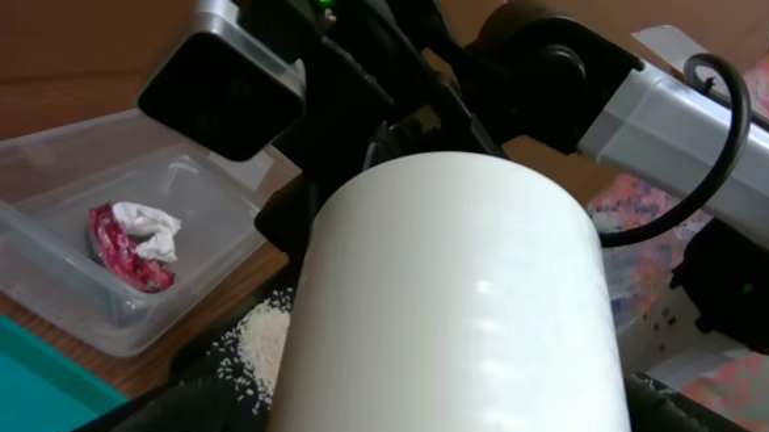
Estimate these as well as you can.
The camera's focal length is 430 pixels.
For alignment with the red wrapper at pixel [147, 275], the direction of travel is left.
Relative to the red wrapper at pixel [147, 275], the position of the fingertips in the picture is lower.
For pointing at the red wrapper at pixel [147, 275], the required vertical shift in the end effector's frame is down.
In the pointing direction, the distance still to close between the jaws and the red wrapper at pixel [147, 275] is 29 centimetres.
